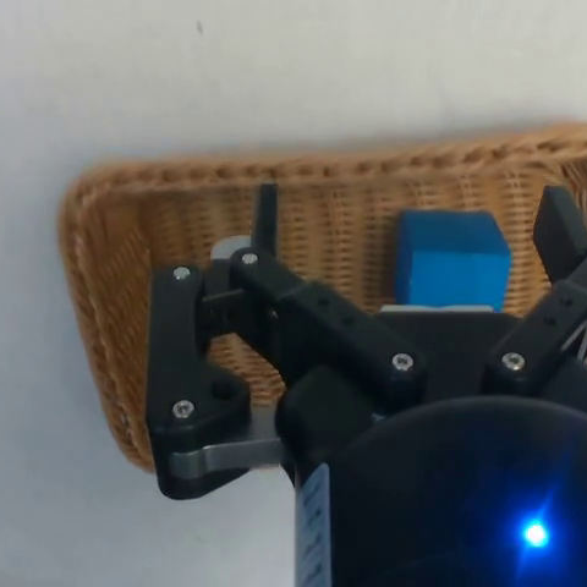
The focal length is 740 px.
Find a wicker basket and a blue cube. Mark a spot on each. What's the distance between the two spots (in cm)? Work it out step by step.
Wicker basket: at (111, 318), depth ≈ 37.9 cm
Blue cube: at (453, 257), depth ≈ 36.2 cm
Offset across the image ≈ 17.3 cm
Depth offset = 37.9 − 36.2 = 1.7 cm
Total distance = √(offset across the image² + depth offset²) = √(17.3² + 1.7²) = 17.4 cm
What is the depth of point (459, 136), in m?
0.397
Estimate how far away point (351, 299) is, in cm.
43.1
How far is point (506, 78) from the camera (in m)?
0.383
